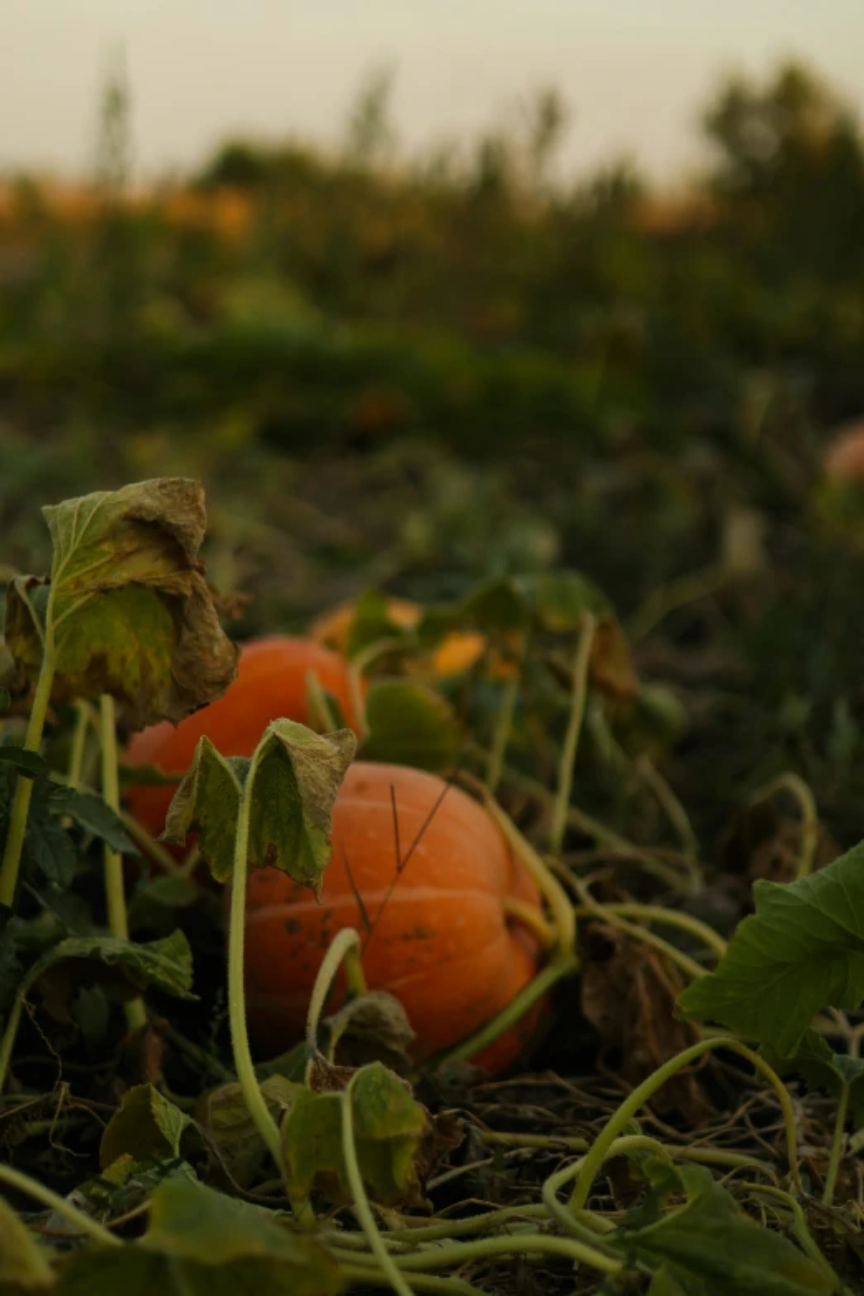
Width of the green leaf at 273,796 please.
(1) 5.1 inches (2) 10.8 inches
1

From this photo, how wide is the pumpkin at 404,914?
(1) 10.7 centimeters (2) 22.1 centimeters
2

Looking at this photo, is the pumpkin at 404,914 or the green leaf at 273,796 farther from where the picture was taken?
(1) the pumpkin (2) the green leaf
1

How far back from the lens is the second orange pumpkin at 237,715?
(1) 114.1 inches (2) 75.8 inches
2

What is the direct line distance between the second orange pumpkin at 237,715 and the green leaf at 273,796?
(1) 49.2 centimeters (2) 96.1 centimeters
1

